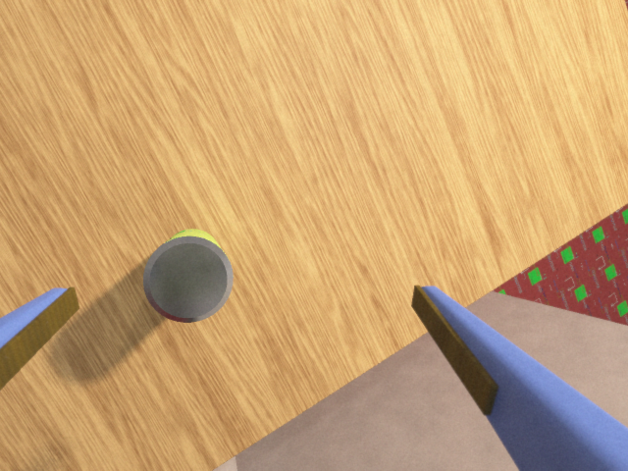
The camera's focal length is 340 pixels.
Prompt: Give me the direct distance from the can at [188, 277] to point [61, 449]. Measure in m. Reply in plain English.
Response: roughly 0.253 m

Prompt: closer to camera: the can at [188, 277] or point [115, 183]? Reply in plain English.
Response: the can at [188, 277]

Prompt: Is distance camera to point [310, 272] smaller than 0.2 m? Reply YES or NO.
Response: NO

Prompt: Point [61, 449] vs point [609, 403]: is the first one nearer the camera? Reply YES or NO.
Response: YES

